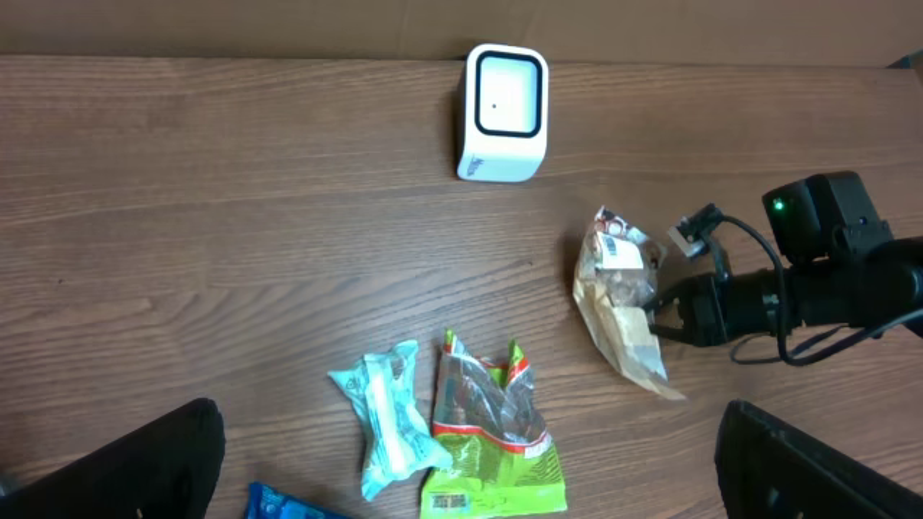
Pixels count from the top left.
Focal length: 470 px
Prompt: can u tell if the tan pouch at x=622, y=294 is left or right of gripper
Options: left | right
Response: right

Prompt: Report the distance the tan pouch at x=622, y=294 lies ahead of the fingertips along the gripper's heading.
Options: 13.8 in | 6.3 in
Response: 13.8 in

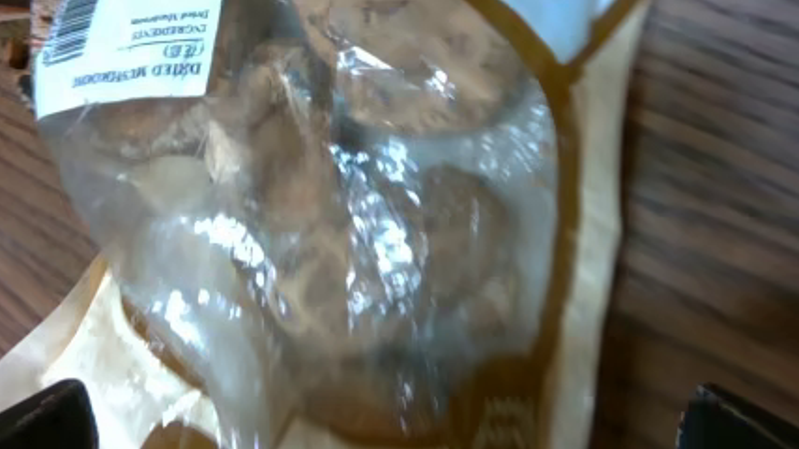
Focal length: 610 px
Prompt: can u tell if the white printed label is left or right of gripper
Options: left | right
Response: left

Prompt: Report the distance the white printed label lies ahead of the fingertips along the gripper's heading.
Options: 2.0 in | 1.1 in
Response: 2.0 in

